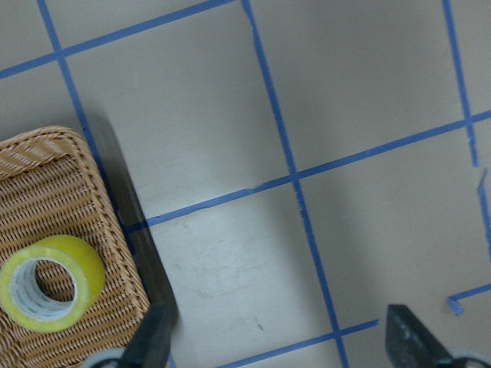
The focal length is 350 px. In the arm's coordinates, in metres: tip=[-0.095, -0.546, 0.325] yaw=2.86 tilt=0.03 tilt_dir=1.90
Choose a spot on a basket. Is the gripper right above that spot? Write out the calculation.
Basket: pixel (54, 195)
Where the gripper would land: (252, 196)
Error right in the image ≈ -0.262 m
Error up in the image ≈ 0.005 m
Image right, in the arm's axes = (cos(yaw), sin(yaw)) = (cos(2.86), sin(2.86)) = (-0.961, 0.278)
Image up, in the arm's axes = (-sin(yaw), cos(yaw)) = (-0.278, -0.961)
Move = error right · image right + error up · image up = -0.262 · (-0.961, 0.278) + 0.005 · (-0.278, -0.961) = (0.250, -0.078) m
Target = tip + move = (-0.095, -0.546) + (0.250, -0.078) = (0.155, -0.624) m
Length of the move = √(0.250² + (-0.078)²) = 0.262 m
Lined up (within 0.02 m)? 0.262 ≥ 0.02, so no
